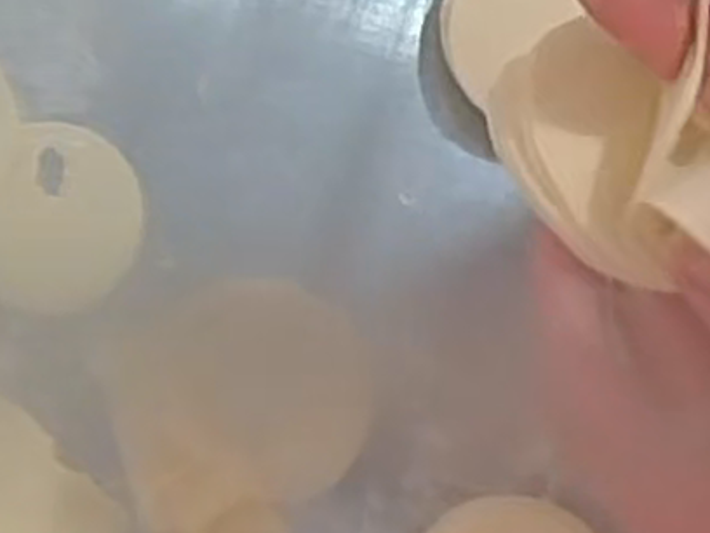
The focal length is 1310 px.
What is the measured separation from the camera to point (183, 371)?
56.5 centimetres

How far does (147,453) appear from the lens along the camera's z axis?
55.9cm

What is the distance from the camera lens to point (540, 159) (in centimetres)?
29.2

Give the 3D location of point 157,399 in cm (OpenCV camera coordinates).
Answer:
(-8.5, 5.7, 56.3)

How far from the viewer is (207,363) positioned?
0.565 m

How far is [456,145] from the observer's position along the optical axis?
0.584m

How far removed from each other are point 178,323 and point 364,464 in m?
0.101

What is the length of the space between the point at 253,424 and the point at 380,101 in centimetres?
15.6

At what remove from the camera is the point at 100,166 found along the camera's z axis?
58.7cm

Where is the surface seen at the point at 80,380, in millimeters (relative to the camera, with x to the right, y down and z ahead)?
(-119, 50, 566)

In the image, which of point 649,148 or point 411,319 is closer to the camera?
point 649,148

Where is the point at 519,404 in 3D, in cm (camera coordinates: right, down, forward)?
(7.1, 6.0, 56.4)

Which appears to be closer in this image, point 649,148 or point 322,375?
point 649,148

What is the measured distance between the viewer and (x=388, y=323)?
1.866 ft

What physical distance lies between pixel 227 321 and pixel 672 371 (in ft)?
1.000

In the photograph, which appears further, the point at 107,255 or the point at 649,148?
the point at 107,255

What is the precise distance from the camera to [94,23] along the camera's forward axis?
1.965 ft

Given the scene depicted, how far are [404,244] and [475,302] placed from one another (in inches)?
1.58

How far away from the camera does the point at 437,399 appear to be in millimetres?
564

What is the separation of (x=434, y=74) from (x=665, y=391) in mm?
324

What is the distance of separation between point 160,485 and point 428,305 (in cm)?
13.8
